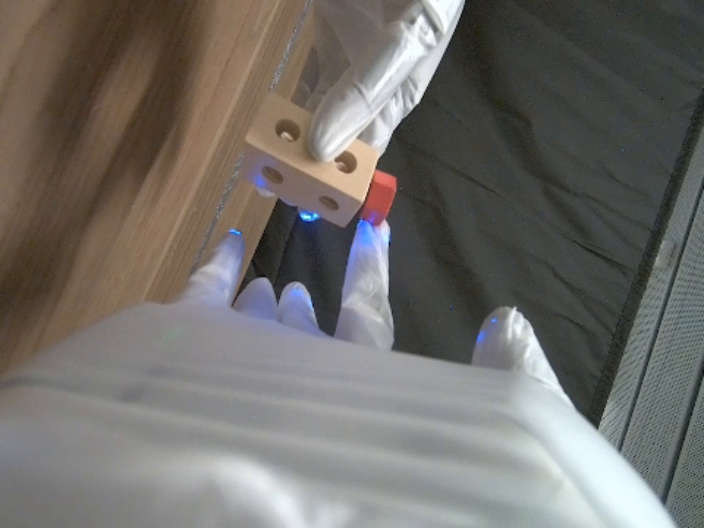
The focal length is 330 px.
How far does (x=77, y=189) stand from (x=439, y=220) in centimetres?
62.9

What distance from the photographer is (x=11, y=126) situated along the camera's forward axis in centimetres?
14.6

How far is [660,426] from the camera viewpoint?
122.6 cm

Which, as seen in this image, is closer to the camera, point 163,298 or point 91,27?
point 91,27

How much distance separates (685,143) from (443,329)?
70.5 cm

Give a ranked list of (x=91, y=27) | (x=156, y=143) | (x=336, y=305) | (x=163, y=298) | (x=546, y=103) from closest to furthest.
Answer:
(x=91, y=27) → (x=156, y=143) → (x=163, y=298) → (x=336, y=305) → (x=546, y=103)

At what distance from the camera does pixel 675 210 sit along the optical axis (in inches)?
31.55

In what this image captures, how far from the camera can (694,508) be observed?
1.090 m

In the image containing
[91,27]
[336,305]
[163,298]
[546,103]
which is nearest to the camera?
[91,27]

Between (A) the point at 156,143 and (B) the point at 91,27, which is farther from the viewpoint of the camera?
(A) the point at 156,143

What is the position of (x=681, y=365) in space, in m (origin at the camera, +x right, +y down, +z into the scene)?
(1.209, 0.350, 1.278)

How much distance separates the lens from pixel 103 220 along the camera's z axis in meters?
0.224

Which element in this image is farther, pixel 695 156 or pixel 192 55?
pixel 695 156

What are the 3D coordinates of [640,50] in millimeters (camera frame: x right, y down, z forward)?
(668, -458, 825)

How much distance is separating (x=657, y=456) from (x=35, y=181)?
5.673 ft

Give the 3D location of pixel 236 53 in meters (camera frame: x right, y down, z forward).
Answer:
(-0.111, -0.185, 0.313)

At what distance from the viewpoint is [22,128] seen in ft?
0.499

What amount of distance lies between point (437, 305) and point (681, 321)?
50.17 inches

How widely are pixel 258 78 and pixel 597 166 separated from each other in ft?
2.524

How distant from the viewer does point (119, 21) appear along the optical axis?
0.182m

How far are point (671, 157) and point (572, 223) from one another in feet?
0.953

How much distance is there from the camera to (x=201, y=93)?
11.12 inches

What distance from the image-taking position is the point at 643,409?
1.272m
